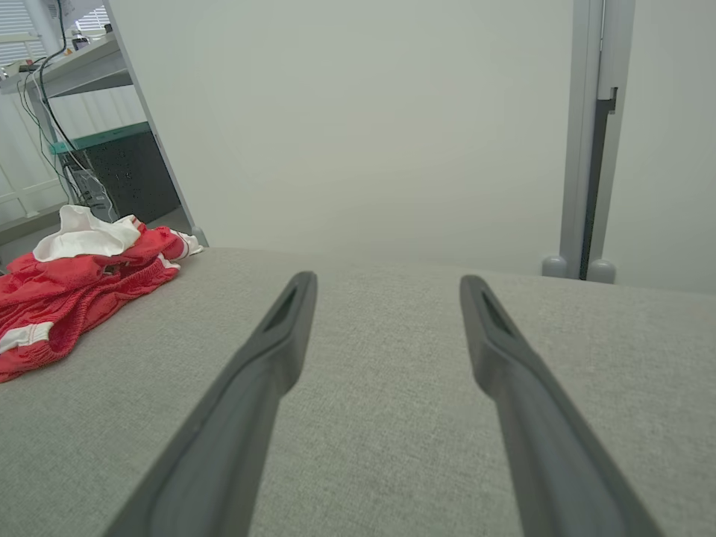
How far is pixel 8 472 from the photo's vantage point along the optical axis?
0.252 m

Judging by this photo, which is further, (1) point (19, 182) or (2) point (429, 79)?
(1) point (19, 182)

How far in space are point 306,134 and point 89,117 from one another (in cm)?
270.8

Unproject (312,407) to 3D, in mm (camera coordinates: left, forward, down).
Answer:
(29, 240, 90)

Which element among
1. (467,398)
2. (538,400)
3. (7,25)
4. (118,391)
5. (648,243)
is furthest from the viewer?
(7,25)

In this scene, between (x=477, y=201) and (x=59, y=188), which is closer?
(x=477, y=201)

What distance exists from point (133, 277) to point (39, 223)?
9.292 feet

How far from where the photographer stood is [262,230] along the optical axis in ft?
3.177

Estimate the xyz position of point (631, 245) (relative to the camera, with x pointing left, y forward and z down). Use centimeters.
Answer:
(-41.9, 51.7, -3.6)

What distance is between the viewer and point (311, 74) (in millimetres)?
671

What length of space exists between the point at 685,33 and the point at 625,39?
6.5cm

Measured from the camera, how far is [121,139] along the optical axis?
6.352ft

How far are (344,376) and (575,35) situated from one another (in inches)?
20.19

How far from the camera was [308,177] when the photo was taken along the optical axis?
79.6 centimetres

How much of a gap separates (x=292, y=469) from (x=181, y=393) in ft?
0.400

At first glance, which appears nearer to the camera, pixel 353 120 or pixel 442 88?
pixel 442 88

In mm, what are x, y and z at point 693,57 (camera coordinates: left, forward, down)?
(-402, 382, -255)

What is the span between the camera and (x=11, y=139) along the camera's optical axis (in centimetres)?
245.9

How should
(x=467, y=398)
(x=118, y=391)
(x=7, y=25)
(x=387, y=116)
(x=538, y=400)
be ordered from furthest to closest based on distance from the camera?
(x=7, y=25) → (x=387, y=116) → (x=118, y=391) → (x=467, y=398) → (x=538, y=400)

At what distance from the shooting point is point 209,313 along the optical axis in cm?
38.3

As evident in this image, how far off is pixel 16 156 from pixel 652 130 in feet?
11.129

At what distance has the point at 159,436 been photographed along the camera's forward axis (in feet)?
0.813

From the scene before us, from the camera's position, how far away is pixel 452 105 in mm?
563
